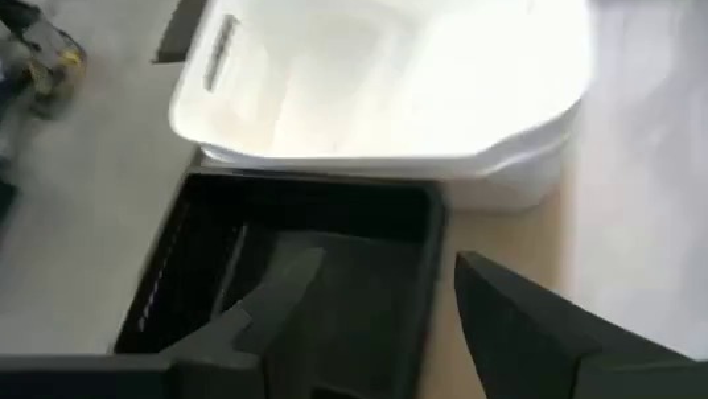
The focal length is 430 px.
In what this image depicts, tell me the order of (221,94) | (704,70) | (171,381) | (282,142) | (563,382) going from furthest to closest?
(704,70) → (282,142) → (221,94) → (563,382) → (171,381)

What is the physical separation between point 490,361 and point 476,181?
0.14 m

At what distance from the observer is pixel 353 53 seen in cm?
33.1

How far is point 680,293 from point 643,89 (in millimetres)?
186

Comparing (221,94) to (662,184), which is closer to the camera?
(221,94)

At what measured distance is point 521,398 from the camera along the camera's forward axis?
7.4 cm

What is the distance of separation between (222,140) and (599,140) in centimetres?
32.8

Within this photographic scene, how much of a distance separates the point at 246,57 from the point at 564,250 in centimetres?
22.9

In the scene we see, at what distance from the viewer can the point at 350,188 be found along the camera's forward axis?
236 millimetres

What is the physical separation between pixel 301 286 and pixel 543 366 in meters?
0.04

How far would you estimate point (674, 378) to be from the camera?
0.04 m

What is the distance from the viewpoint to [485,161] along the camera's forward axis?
0.19 m

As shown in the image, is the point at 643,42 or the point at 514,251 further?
the point at 643,42

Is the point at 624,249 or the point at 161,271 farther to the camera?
the point at 624,249

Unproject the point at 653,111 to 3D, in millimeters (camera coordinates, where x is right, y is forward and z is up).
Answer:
(267, 377, 78)

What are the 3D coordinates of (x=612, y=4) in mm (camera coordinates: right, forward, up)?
(264, 431, 199)

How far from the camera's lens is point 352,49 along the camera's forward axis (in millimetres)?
331

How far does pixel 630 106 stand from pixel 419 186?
0.953 feet

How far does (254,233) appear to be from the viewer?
1.041ft

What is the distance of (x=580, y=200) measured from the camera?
374mm

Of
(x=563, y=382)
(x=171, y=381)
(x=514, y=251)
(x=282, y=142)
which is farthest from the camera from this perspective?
(x=282, y=142)

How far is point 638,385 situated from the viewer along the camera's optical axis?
4.7 centimetres

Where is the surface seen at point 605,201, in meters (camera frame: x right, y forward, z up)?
(0.216, 0.365, -0.002)
